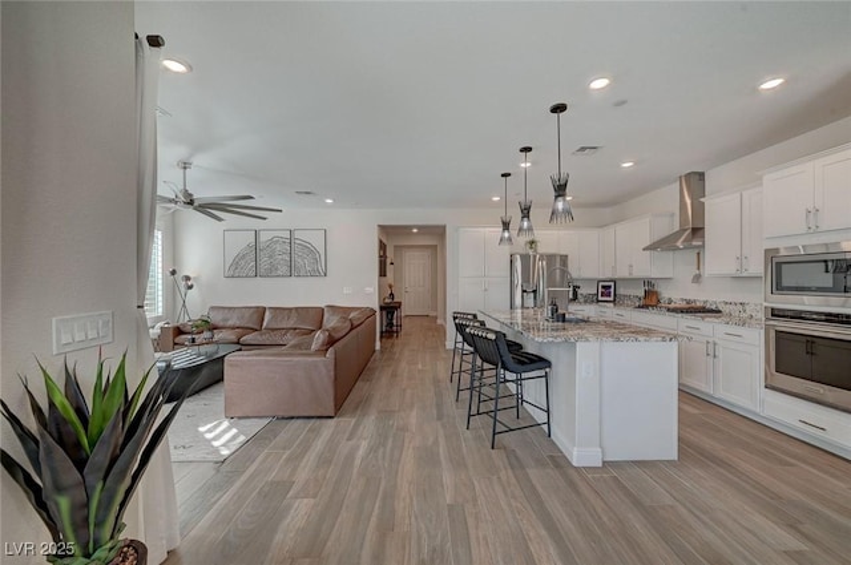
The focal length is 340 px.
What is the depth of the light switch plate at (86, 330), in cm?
125.1
